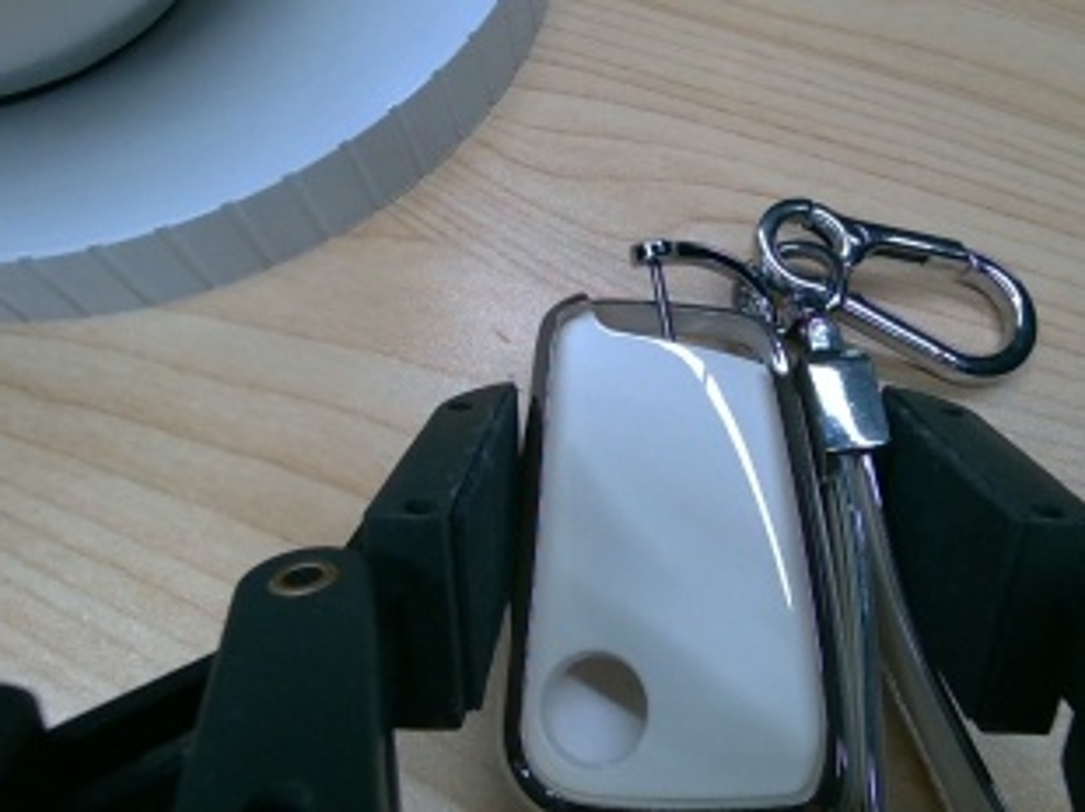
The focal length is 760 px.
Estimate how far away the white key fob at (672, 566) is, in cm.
7.7
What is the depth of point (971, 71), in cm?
14.4
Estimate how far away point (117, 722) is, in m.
0.063
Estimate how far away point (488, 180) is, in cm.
13.5
